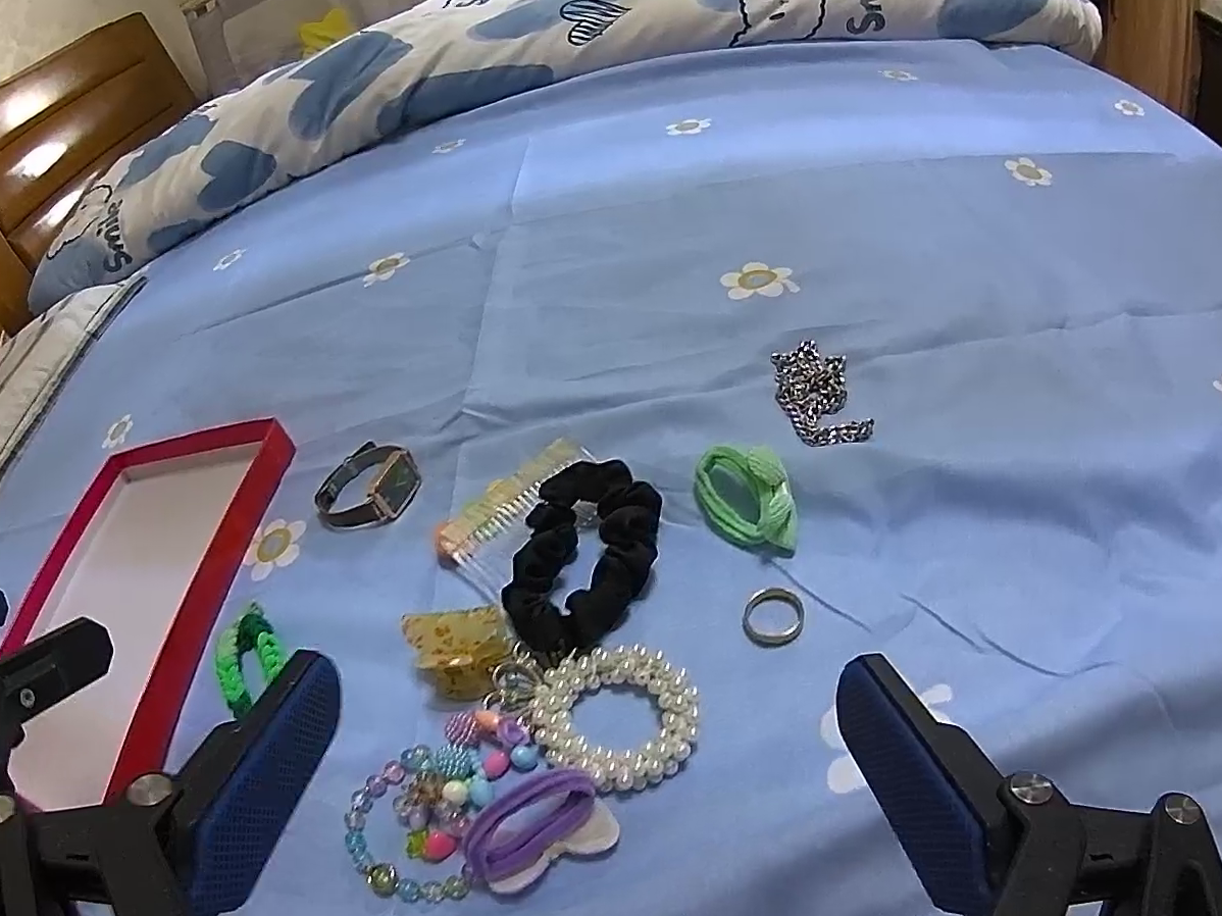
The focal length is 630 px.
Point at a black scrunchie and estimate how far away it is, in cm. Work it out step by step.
Location: (631, 508)
Opposite edges: (528, 540), (647, 580)
Size in pixels = √((647 − 528)² + (580 − 540)²) = 126 px
Physical size ≈ 5.2 cm
Depth = focal length × physical size / size in pixels = 630 × 5.2 / 126 = 26.0 cm
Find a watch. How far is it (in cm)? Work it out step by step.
Location: (394, 485)
Opposite edges: (332, 527), (408, 451)
Size in pixels = √((408 − 332)² + (527 − 451)²) = 107 px
Physical size ≈ 5.9 cm
Depth = focal length × physical size / size in pixels = 630 × 5.9 / 107 = 34.7 cm
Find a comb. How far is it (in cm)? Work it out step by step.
Location: (484, 536)
Opposite edges: (460, 573), (548, 446)
Size in pixels = √((548 − 460)² + (573 − 446)²) = 155 px
Physical size ≈ 7.7 cm
Depth = focal length × physical size / size in pixels = 630 × 7.7 / 155 = 31.3 cm
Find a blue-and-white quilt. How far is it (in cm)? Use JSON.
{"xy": [467, 48], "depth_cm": 73.8}
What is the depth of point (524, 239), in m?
0.487
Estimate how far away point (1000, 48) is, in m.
0.628
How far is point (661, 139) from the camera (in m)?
0.574
